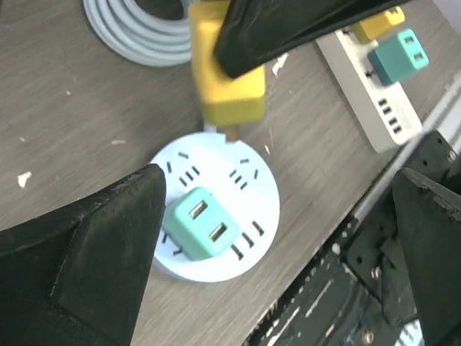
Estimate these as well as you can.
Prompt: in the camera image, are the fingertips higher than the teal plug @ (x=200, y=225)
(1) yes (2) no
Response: (1) yes

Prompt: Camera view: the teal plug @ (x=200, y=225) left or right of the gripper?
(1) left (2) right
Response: (1) left

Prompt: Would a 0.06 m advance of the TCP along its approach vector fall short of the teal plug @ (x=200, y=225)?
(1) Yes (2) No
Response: (2) No

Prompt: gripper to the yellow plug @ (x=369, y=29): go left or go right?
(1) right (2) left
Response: (1) right

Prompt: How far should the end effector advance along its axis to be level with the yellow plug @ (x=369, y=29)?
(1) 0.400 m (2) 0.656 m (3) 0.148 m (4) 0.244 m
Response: (4) 0.244 m

